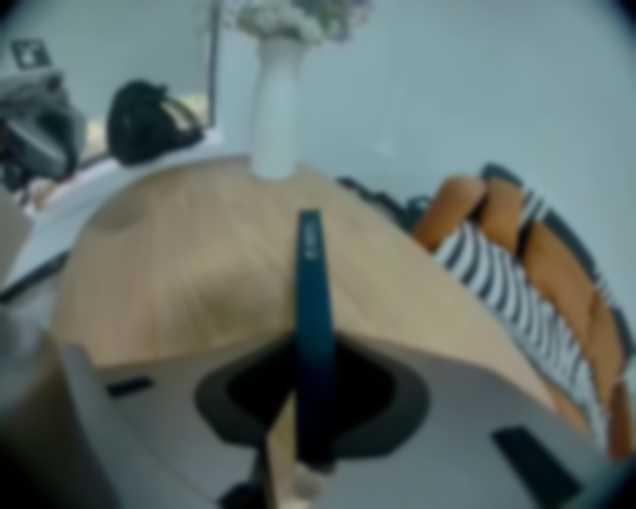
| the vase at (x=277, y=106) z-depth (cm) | 20.6 |
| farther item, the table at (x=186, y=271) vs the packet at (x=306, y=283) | table |
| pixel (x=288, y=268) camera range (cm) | 17.2 |
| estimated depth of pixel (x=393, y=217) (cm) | 115.3 |
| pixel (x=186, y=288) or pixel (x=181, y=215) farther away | pixel (x=181, y=215) |
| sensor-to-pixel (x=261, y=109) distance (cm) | 21.0 |
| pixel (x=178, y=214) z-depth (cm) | 19.6 |
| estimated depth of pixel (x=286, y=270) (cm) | 17.0 |
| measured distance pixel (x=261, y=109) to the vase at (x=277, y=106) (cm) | 2.7 |
